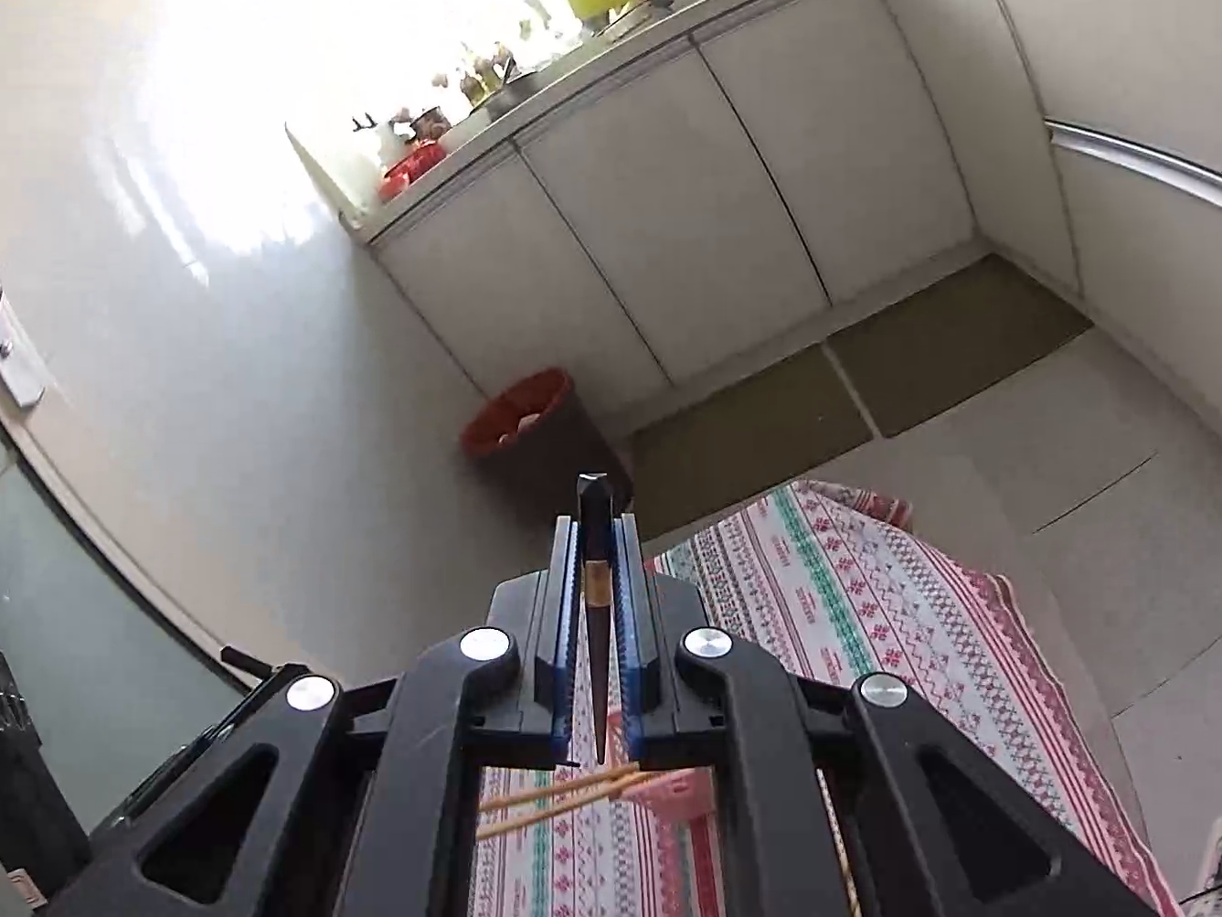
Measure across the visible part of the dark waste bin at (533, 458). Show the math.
Physical size ≈ 22.9 cm
Edge pixels: (501, 487), (597, 429)
Apparent size = √((597 - 501)² + (487 - 429)²) = 112 px
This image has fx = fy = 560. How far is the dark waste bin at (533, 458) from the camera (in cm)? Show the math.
Depth = focal length × physical size / apparent size = 560 × 22.9 / 112 = 114.5 cm
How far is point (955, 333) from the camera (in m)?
0.97
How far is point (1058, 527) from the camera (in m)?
0.56
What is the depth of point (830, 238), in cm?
107.8
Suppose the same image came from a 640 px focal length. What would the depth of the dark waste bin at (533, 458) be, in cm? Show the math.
Depth = focal length × physical size / apparent size = 640 × 22.9 / 112 = 130.9 cm
